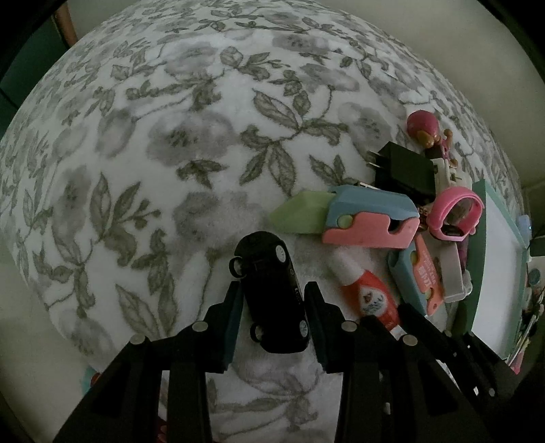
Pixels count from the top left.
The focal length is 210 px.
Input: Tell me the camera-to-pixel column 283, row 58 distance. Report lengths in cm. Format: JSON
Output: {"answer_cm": 17.2}
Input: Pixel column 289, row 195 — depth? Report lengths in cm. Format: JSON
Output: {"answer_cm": 14.9}
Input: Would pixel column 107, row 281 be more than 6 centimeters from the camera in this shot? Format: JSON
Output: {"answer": true}
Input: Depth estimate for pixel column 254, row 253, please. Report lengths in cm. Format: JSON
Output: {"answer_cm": 11.9}
